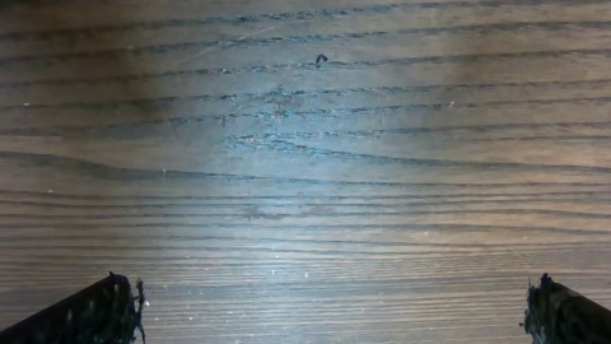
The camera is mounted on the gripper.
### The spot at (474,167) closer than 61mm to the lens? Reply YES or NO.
NO

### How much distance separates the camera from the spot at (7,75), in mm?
Looks like 103mm.

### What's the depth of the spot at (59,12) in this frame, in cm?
Around 9.2cm.

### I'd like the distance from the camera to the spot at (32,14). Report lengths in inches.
Roughly 3.6in from the viewpoint.

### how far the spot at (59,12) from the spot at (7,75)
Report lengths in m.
It comes to 0.023m.

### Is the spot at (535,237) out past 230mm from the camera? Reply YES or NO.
NO

